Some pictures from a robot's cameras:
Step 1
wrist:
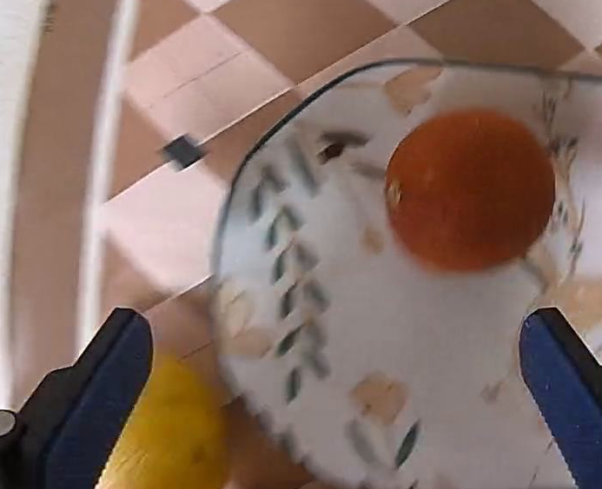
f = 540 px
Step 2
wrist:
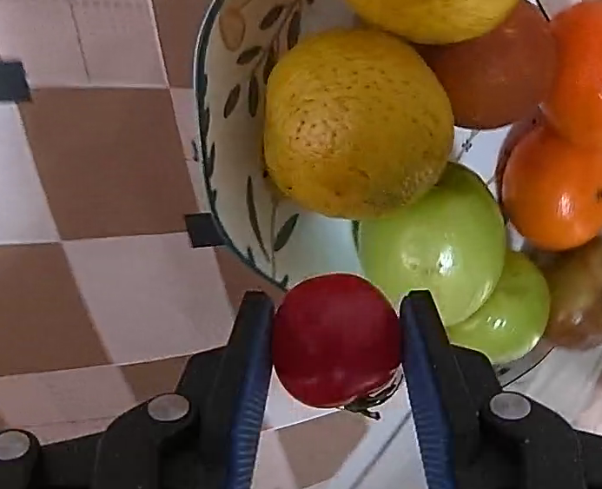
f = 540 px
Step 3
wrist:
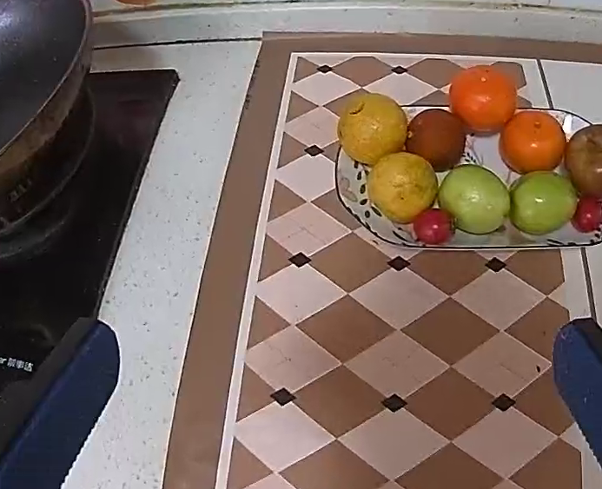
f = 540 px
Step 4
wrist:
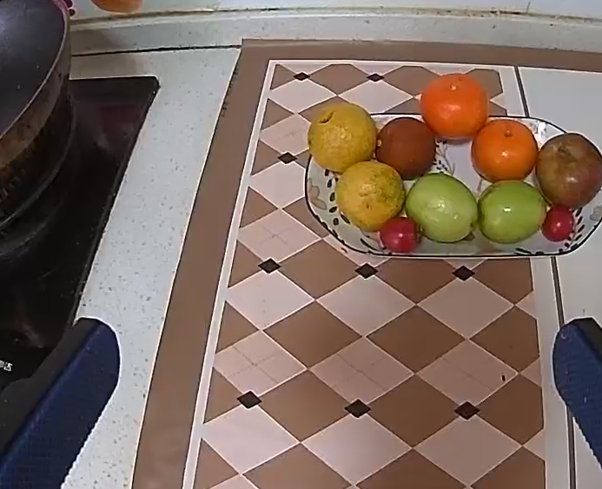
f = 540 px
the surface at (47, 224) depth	511 mm
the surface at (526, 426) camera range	374 mm
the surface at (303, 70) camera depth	595 mm
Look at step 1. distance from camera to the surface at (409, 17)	203 mm
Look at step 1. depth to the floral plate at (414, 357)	201 mm
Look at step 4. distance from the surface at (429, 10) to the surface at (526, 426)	462 mm
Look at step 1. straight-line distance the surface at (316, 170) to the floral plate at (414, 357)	81 mm
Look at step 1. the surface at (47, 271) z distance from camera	226 mm
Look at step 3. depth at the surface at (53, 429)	89 mm
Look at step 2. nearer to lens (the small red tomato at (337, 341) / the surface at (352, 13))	the small red tomato at (337, 341)
